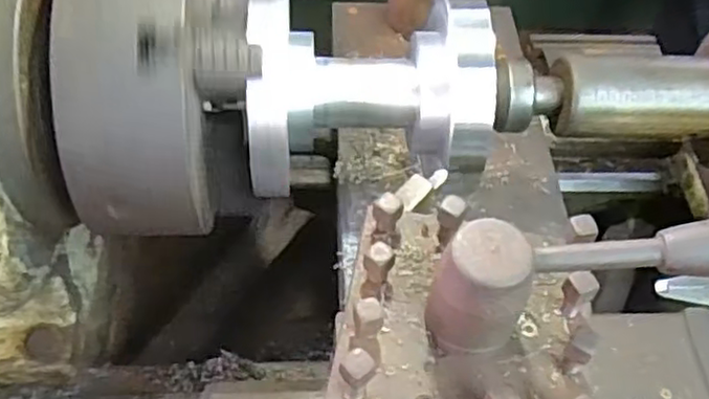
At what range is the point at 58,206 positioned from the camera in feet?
1.755

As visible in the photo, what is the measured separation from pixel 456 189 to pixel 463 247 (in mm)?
197

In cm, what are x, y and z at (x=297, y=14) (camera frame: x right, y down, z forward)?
(-15.5, -51.4, 203.9)

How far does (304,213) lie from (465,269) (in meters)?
0.567

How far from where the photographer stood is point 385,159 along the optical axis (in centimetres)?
72.2

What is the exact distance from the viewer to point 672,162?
2.847ft

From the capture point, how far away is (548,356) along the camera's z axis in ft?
1.287

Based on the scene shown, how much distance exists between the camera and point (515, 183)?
714mm

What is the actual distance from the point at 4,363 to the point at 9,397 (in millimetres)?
31

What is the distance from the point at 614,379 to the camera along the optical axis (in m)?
0.510

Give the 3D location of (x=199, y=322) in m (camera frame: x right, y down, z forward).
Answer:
(-0.173, 0.138, 0.809)

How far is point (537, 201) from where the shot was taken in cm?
70.7

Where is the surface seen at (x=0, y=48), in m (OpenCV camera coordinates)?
(-0.229, -0.097, 0.478)

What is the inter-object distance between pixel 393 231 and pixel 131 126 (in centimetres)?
18.9

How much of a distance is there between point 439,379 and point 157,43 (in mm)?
276

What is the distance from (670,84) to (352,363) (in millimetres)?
385

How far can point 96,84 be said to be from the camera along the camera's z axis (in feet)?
1.552

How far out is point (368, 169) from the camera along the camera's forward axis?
28.03 inches
